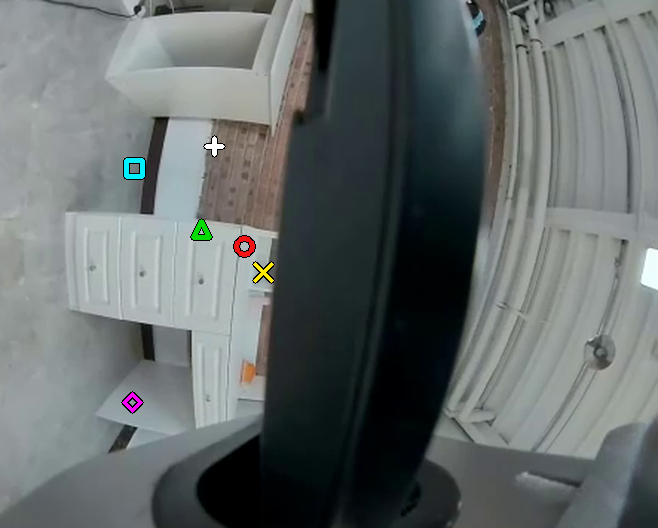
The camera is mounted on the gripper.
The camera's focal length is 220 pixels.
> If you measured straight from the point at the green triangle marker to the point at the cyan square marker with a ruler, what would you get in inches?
33.3
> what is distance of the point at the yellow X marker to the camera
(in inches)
51.1
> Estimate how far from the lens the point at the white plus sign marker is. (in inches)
47.8
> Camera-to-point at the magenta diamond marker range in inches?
31.5
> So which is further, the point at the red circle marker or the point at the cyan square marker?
point at the cyan square marker
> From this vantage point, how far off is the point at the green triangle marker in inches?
26.8
